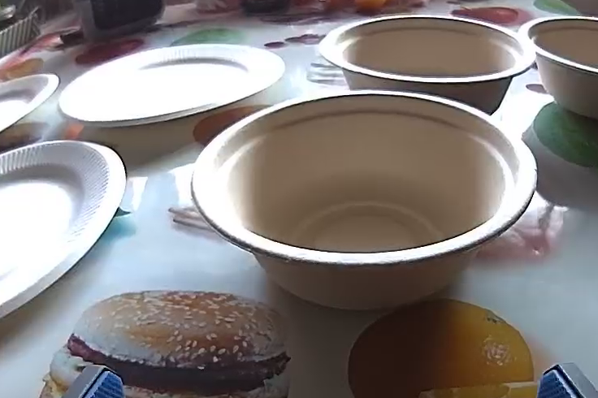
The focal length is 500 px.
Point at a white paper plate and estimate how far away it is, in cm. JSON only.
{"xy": [173, 81], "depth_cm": 38.8}
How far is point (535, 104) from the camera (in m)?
0.332
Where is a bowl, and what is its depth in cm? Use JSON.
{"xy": [362, 198], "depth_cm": 24.1}
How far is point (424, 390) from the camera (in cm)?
15.8
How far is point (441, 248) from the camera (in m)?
0.142
